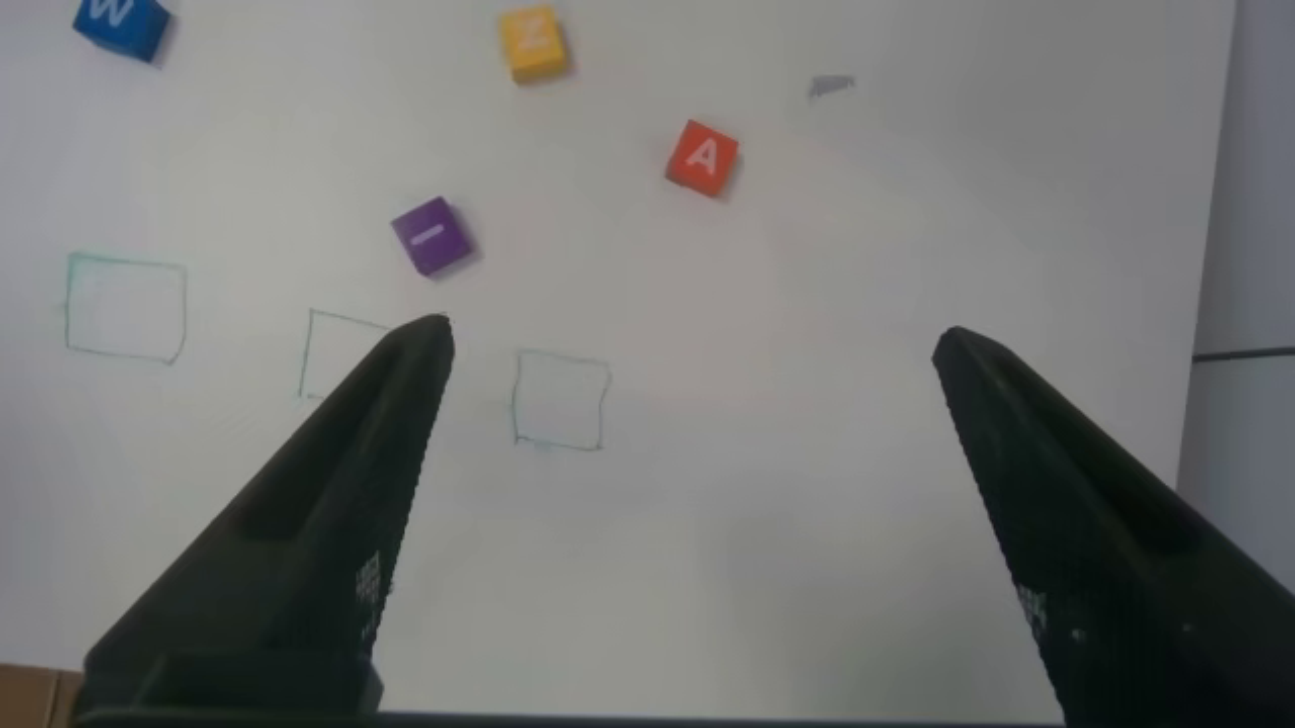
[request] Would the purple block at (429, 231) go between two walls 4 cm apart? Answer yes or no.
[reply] yes
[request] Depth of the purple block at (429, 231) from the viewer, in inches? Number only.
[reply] 13.2
